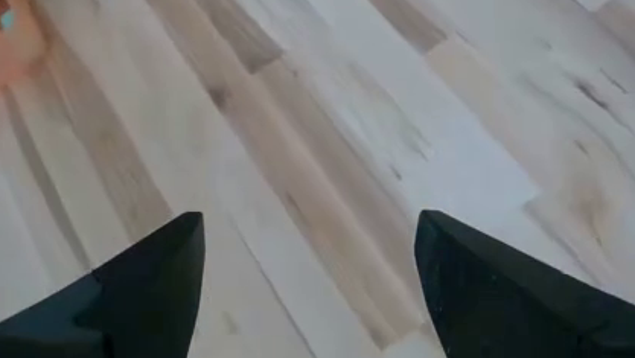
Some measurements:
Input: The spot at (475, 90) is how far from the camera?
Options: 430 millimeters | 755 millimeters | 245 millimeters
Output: 430 millimeters
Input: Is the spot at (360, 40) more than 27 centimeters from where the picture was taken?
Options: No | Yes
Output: Yes
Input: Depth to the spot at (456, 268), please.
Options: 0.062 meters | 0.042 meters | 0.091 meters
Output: 0.091 meters
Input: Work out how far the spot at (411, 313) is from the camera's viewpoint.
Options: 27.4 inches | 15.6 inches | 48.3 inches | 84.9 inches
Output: 15.6 inches
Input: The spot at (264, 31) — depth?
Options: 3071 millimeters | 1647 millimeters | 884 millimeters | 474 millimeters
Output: 474 millimeters
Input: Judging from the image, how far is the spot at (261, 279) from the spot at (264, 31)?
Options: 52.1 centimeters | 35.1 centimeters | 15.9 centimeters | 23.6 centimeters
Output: 23.6 centimeters
